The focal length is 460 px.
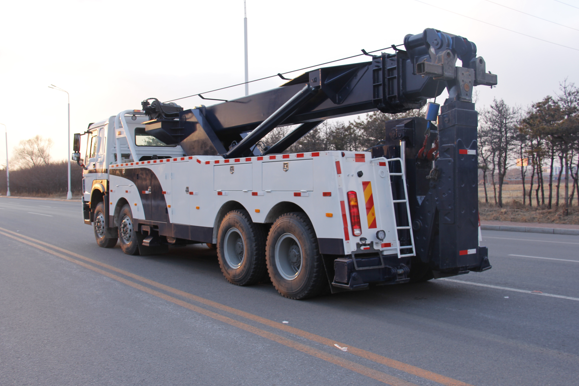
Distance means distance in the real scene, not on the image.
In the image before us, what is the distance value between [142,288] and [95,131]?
6.23 metres

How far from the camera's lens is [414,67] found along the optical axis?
5.93m

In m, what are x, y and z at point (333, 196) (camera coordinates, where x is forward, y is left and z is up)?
(5.52, -0.52, -0.05)

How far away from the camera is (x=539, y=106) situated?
1872cm

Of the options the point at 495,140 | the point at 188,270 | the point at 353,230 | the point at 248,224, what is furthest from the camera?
the point at 495,140

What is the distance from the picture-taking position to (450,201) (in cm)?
573

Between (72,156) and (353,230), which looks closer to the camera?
(353,230)

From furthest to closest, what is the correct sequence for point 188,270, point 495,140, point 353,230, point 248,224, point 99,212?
1. point 495,140
2. point 99,212
3. point 188,270
4. point 248,224
5. point 353,230

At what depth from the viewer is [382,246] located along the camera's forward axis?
18.8ft

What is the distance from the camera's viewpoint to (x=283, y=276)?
20.5ft

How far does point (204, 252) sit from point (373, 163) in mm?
5671

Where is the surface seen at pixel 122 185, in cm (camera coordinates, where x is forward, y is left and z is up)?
(1009, 367, 17)

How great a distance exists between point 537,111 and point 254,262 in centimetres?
1656

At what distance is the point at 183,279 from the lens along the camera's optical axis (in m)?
7.45

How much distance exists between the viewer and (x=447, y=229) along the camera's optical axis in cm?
575

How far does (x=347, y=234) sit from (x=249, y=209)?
1862 mm

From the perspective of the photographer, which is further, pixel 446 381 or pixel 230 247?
pixel 230 247

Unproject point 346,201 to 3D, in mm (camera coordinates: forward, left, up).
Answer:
(5537, -678, -103)

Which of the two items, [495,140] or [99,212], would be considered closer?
[99,212]

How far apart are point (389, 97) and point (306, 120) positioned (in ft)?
5.64

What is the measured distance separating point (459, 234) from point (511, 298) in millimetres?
1257

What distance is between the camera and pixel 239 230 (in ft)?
22.7

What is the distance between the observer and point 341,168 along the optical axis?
5.55 metres
